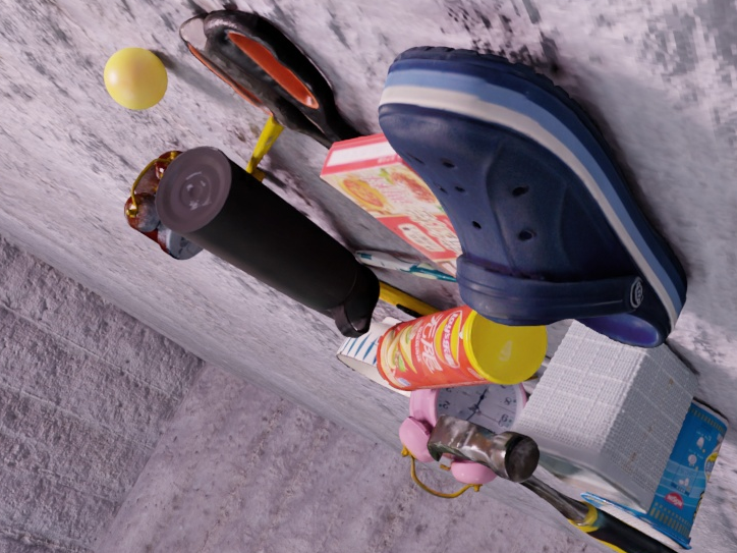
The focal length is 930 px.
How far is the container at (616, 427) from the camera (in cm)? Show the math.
Edges: (662, 346), (602, 497)
Actual span parallel to the image plane ≈ 12.0 cm
Span in pixels = √((662 - 602)² + (497 - 346)²) = 162 px
Distance from the camera = focal length × actual span / span in pixels = 930 × 12.0 / 162 = 68.9 cm
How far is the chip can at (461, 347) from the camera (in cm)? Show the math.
Edges: (376, 351), (547, 342)
Actual span parallel to the image plane ≈ 14.9 cm
Span in pixels = √((547 - 376)² + (351 - 342)²) = 171 px
Distance from the camera = focal length × actual span / span in pixels = 930 × 14.9 / 171 = 81.0 cm
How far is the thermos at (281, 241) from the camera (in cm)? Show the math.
Edges: (164, 173), (377, 302)
Actual span parallel to the image plane ≈ 20.6 cm
Span in pixels = √((377 - 164)² + (302 - 173)²) = 249 px
Distance from the camera = focal length × actual span / span in pixels = 930 × 20.6 / 249 = 76.9 cm
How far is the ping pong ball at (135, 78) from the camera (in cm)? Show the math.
Edges: (103, 77), (168, 78)
Actual span parallel to the image plane ≈ 4.3 cm
Span in pixels = √((168 - 103)² + (78 - 77)²) = 65 px
Distance from the camera = focal length × actual span / span in pixels = 930 × 4.3 / 65 = 61.5 cm
